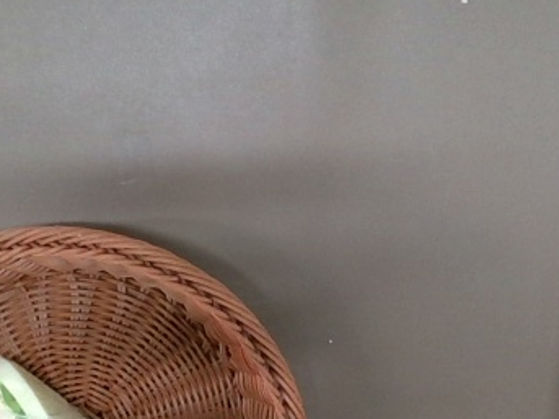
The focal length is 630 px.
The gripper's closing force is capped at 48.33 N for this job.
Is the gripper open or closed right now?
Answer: That can't be told from this photo, because no fingers or jaws are clearly in view.
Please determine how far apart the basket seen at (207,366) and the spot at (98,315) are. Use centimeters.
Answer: 7.9 centimetres
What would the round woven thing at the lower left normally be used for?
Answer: It is normally used for holding, storing or serving items such as food.
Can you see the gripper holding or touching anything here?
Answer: No, the gripper can't be seen in this photo, so there's no sign of it holding or touching anything.
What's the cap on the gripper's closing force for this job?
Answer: The closing force is capped at 48.33 N.
